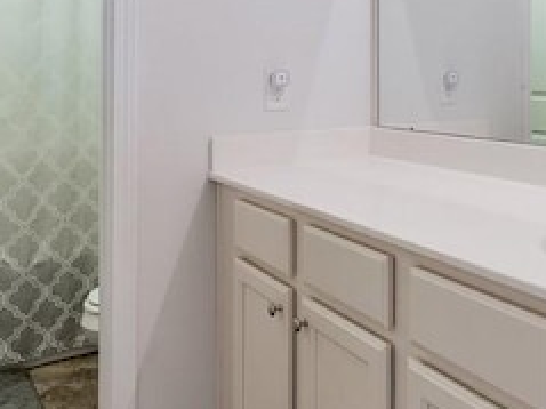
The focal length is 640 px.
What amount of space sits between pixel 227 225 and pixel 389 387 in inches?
29.8

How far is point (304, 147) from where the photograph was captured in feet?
6.40

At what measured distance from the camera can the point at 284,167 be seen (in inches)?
73.9

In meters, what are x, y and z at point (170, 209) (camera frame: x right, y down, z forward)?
(-0.25, 0.00, 1.82)

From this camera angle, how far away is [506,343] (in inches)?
35.2

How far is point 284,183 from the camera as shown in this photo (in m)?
1.62

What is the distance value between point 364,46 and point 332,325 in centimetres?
102

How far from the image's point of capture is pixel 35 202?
2.83 meters

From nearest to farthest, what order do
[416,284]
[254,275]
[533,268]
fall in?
[533,268]
[416,284]
[254,275]

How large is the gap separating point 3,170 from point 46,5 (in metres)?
0.67

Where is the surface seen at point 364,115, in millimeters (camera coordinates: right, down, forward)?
(304, -291, 2048)

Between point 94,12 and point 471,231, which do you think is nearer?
point 471,231

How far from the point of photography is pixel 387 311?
1160 millimetres

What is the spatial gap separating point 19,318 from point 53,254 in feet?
0.85

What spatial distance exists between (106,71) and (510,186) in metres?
1.06

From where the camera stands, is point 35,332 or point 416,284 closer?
point 416,284

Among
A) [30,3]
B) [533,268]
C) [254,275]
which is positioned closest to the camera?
[533,268]

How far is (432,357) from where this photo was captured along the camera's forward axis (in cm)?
106

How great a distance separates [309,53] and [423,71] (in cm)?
36

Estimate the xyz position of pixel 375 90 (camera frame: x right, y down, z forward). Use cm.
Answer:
(34, -37, 203)

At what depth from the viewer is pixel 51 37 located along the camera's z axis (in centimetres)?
277

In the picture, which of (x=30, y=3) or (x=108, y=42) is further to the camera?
(x=30, y=3)

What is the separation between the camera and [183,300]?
1885mm
